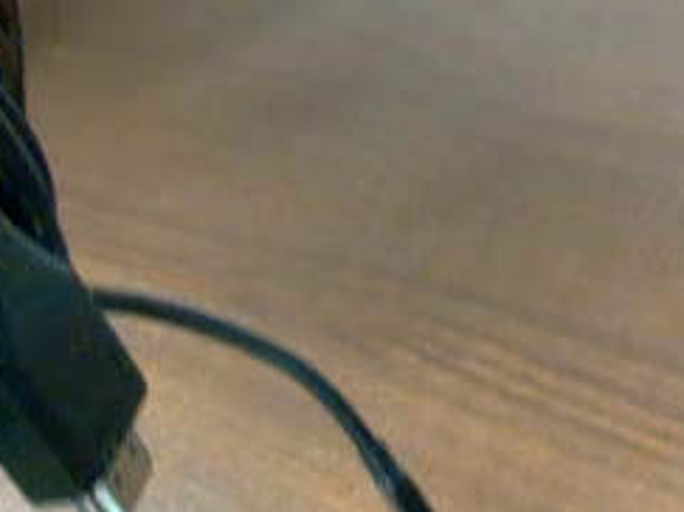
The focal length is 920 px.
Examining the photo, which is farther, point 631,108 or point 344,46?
point 344,46

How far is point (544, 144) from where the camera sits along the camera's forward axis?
1.663ft

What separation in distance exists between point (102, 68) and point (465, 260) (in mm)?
363

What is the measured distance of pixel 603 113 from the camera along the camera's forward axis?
0.503m

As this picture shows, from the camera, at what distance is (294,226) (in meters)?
0.545

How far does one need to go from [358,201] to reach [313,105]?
0.090m

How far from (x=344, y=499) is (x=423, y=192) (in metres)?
0.178

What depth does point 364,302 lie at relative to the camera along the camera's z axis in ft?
1.634

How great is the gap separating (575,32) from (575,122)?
69 millimetres

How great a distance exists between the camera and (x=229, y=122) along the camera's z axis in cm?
61.6

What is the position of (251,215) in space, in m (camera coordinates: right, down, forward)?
(-0.056, -0.025, 0.564)

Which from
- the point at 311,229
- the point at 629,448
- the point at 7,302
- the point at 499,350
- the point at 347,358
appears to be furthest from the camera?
the point at 311,229

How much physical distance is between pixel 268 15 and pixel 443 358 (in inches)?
12.54

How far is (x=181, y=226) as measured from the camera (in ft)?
1.908

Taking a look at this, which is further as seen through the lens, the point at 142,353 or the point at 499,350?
the point at 142,353

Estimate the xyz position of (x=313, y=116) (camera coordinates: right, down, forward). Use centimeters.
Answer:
(-1.8, -9.0, 58.8)

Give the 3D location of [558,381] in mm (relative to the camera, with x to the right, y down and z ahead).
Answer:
(102, 59, 433)

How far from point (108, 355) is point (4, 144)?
0.042 metres

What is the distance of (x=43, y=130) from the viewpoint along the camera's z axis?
69.2 cm

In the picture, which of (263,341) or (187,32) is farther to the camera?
(187,32)

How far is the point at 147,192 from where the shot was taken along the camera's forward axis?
61.1 centimetres

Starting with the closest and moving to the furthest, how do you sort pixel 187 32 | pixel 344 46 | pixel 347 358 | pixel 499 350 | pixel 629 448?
pixel 629 448 < pixel 499 350 < pixel 347 358 < pixel 344 46 < pixel 187 32

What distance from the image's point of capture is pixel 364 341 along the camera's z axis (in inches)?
19.10
